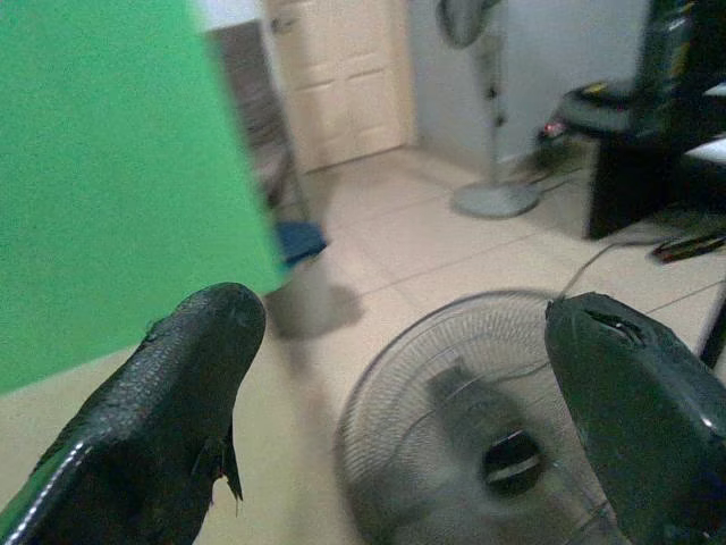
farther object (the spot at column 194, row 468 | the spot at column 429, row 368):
the spot at column 429, row 368
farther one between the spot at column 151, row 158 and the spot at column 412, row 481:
the spot at column 412, row 481
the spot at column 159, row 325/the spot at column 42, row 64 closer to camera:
the spot at column 159, row 325
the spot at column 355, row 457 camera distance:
619 millimetres
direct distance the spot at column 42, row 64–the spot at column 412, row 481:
600 millimetres
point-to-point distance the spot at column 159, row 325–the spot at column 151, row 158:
289 millimetres
